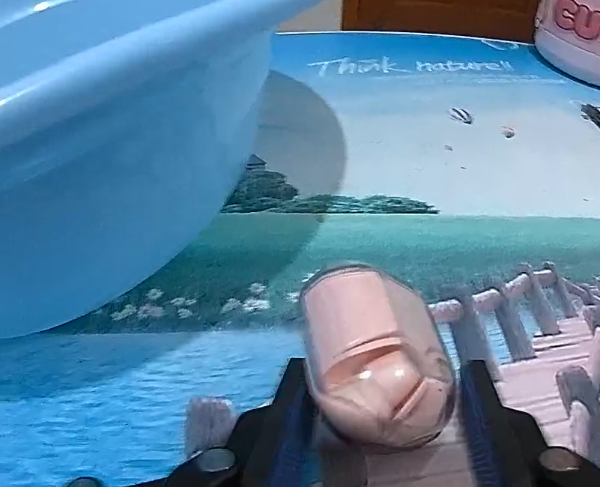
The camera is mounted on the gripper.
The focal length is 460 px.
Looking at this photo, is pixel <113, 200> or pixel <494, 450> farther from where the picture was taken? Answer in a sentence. Between pixel <113, 200> and pixel <494, 450>, the one lying at greater depth is pixel <113, 200>.
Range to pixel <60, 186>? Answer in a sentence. The depth at pixel <60, 186> is 93mm.
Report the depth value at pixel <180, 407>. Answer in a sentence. The camera sees pixel <180, 407> at a depth of 129mm.
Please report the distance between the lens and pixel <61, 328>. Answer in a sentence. The picture puts pixel <61, 328> at a depth of 151mm.
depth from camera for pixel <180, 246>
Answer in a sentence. Pixel <180, 246> appears at a camera distance of 159mm.
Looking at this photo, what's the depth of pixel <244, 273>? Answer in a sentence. The z-distance from the camera to pixel <244, 273> is 166mm.
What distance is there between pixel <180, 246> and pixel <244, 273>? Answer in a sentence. As the crow flies, pixel <180, 246> to pixel <244, 273> is 25mm.
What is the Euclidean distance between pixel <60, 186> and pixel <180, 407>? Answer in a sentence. A straight line from pixel <60, 186> to pixel <180, 407> would be 73mm long.
